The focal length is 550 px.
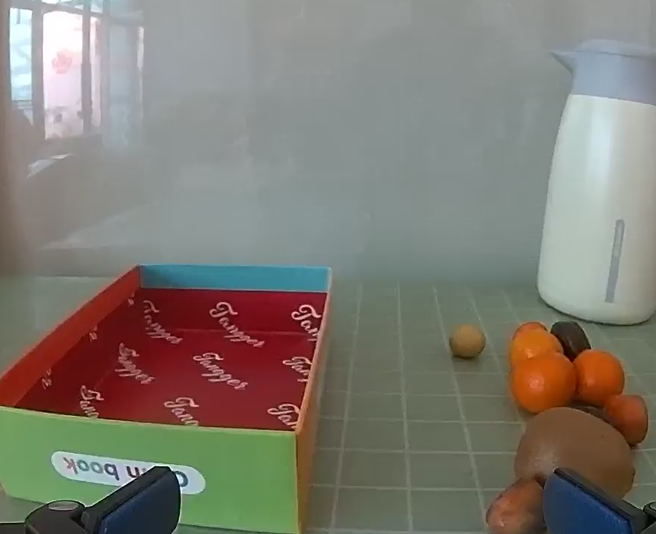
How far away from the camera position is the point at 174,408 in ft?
1.106

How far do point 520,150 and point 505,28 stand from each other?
0.446 feet

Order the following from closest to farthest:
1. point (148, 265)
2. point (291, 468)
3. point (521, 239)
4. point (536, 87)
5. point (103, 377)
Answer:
point (291, 468) < point (103, 377) < point (148, 265) < point (536, 87) < point (521, 239)

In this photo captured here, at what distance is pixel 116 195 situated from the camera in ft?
2.089

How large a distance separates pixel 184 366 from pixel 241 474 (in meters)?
0.188

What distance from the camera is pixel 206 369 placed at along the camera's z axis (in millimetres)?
389

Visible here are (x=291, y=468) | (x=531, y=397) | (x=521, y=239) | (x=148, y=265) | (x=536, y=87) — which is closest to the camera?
(x=291, y=468)

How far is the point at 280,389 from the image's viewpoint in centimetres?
36.4

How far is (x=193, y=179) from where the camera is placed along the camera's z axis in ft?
2.038

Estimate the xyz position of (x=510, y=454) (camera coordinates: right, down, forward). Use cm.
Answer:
(10.4, 10.5, 29.2)

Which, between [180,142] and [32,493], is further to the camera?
[180,142]

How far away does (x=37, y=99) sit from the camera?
24.30 inches

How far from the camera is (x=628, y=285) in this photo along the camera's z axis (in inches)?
17.90

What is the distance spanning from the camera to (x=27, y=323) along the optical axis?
479 millimetres

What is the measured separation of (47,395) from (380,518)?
0.207m

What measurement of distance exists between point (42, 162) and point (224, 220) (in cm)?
26.0

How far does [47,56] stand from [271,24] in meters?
0.291

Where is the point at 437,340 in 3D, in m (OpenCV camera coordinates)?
(0.089, 0.059, 0.445)

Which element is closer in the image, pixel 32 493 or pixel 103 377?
pixel 32 493

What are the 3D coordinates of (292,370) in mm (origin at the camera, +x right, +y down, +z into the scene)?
(-26, 73, 391)

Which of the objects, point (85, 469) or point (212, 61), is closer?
point (85, 469)

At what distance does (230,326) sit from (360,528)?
24.7 cm

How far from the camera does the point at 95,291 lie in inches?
22.44
